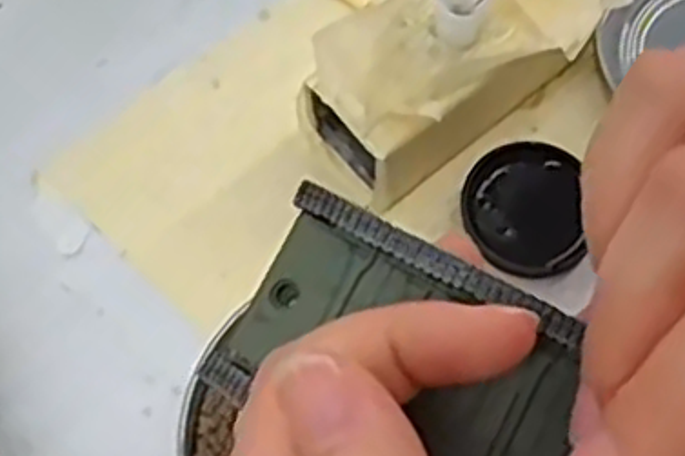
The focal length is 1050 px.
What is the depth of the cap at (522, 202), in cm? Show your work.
Edges: (522, 141), (522, 278)
Real size ≈ 3.6 cm
Apparent size = 278 − 141 = 137 px
Distance from the camera = focal length × real size / apparent size = 1050 × 3.6 / 137 = 27.6 cm
